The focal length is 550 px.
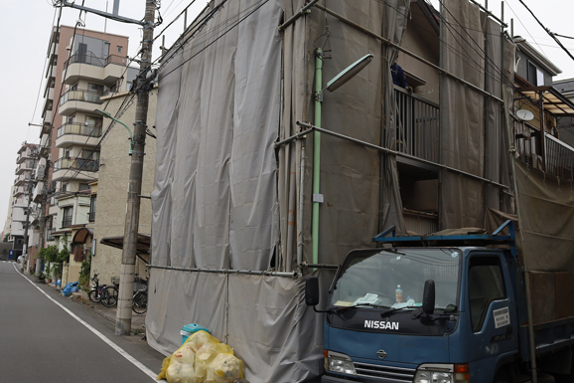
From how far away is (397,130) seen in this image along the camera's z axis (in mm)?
10145

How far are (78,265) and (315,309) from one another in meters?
27.1

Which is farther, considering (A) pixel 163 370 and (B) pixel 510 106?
(B) pixel 510 106

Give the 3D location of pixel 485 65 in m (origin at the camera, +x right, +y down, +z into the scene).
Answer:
(4.53, -2.90, 12.50)

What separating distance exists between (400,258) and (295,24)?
12.7 ft

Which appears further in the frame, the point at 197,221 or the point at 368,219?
the point at 197,221

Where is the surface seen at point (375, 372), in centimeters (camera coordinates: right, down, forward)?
(96, 196, 610)

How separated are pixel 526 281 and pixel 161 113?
9.38 meters

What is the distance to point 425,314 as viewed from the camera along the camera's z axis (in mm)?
5919

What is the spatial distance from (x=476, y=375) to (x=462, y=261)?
1203 mm

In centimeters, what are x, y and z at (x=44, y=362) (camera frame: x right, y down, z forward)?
(-426, 299, 965)

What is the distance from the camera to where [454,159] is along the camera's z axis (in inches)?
429

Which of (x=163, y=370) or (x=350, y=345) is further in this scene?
(x=163, y=370)

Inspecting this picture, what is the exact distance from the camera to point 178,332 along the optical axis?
34.8 ft

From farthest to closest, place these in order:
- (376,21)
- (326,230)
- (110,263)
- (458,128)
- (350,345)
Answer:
(110,263)
(458,128)
(376,21)
(326,230)
(350,345)

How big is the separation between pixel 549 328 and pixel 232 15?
7479mm

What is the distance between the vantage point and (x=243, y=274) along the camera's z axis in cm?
873

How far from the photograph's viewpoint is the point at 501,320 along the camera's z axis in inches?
258

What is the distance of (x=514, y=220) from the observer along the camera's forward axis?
9.06 meters

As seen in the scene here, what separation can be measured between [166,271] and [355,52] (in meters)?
6.19

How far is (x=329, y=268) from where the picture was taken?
780 cm

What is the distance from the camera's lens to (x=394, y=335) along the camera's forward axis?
602 centimetres

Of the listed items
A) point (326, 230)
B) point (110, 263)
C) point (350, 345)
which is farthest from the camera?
point (110, 263)
